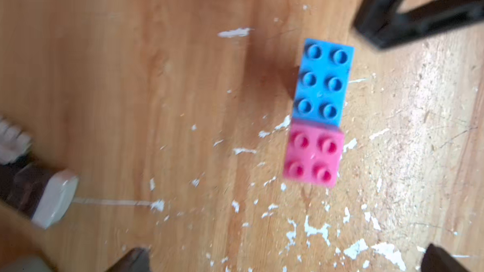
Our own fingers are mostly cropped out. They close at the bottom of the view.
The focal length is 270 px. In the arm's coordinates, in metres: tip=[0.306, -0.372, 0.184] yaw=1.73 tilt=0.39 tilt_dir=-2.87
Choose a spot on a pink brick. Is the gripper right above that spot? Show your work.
Pink brick: at (314, 149)
Going straight down, the gripper lands at: (290, 147)
Offset right in the image: about 0.016 m
Offset up in the image: about 0.022 m
Image right, in the arm's axes = (cos(yaw), sin(yaw)) = (cos(1.73), sin(1.73)) = (-0.159, 0.987)
Image up, in the arm's axes = (-sin(yaw), cos(yaw)) = (-0.987, -0.159)
Move = offset right * image right + offset up * image up = 0.016 * (-0.159, 0.987) + 0.022 * (-0.987, -0.159) = (-0.024, 0.012) m
New position = tip + move = (0.306, -0.372) + (-0.024, 0.012) = (0.282, -0.360) m
Distance to move = sqrt((-0.024)^2 + 0.012^2) = 0.027 m
Lined up (within 0.02 m)? 0.027 >= 0.02, so no
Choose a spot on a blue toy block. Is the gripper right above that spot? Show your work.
Blue toy block: at (325, 69)
Going straight down, the gripper lands at: (290, 147)
Offset right in the image: about 0.023 m
Offset up in the image: about 0.065 m
Image right, in the arm's axes = (cos(yaw), sin(yaw)) = (cos(1.73), sin(1.73)) = (-0.159, 0.987)
Image up, in the arm's axes = (-sin(yaw), cos(yaw)) = (-0.987, -0.159)
Move = offset right * image right + offset up * image up = 0.023 * (-0.159, 0.987) + 0.065 * (-0.987, -0.159) = (-0.068, 0.012) m
New position = tip + move = (0.306, -0.372) + (-0.068, 0.012) = (0.238, -0.360) m
Distance to move = sqrt((-0.068)^2 + 0.012^2) = 0.069 m
Lined up (within 0.02 m)? 0.069 >= 0.02, so no
